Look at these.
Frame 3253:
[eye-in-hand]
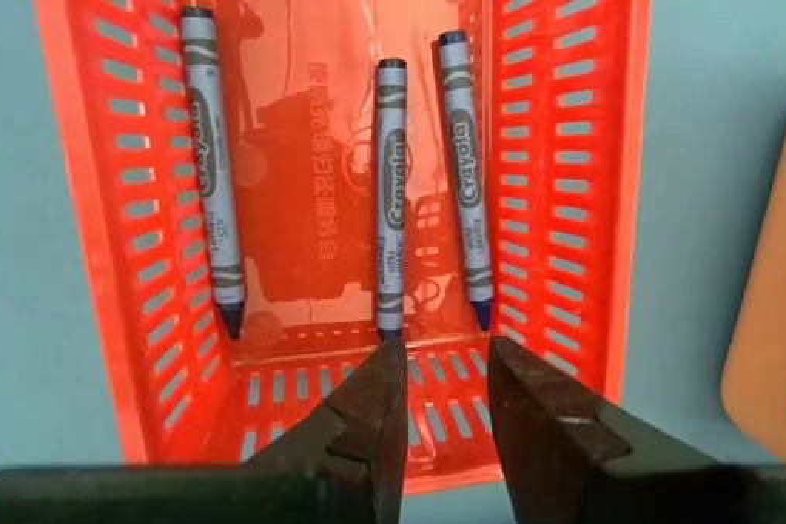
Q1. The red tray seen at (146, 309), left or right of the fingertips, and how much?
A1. 66 millimeters to the left

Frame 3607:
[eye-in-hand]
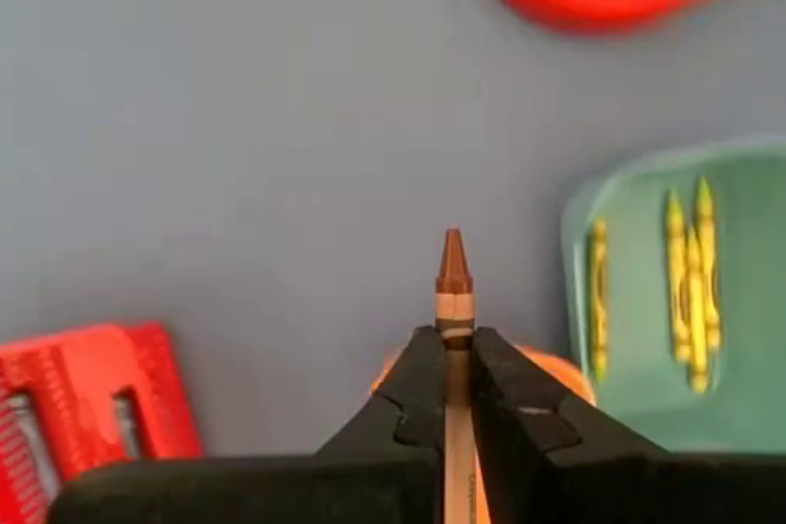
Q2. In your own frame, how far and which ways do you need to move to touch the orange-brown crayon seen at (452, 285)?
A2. 1 millimeter to the left, then 18 millimeters up, then 1 millimeter forward

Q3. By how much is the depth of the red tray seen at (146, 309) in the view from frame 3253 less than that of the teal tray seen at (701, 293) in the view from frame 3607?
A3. 159 millimeters

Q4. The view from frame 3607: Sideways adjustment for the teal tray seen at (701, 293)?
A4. 145 millimeters to the right

